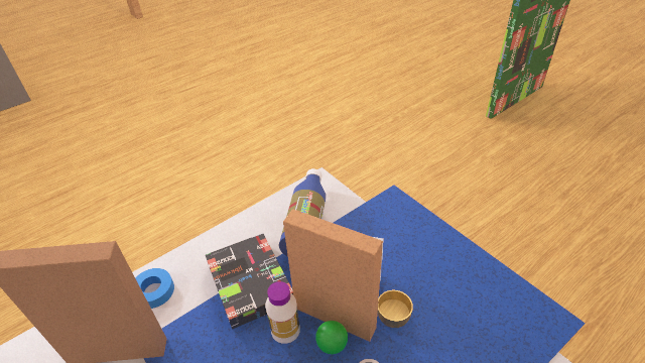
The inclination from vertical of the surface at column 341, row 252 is 0 deg.
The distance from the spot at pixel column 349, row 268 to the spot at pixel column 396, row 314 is 6.6 inches.
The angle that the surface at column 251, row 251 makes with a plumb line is 90 deg.
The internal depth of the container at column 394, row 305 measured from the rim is 0.8 inches.
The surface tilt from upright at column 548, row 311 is 90 deg.
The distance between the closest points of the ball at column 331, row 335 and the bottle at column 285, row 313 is 1.2 inches.
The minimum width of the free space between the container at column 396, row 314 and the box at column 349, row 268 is 0.4 inches.
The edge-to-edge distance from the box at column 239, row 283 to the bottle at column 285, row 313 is 0.6 inches.
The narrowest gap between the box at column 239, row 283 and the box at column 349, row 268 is 0.2 inches.
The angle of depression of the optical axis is 42 deg.
